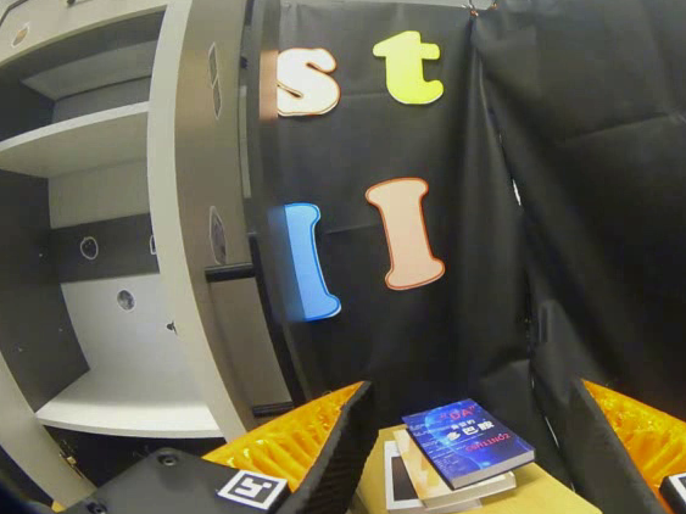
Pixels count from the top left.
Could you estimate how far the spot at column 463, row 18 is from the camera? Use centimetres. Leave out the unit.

100.6

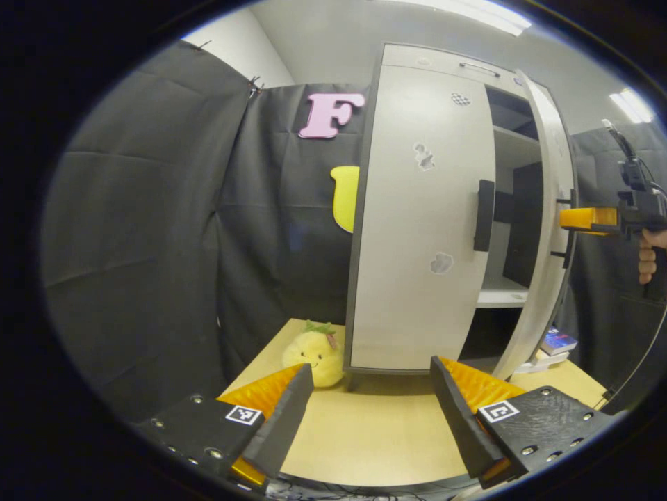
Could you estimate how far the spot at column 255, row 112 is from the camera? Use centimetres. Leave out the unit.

88.8

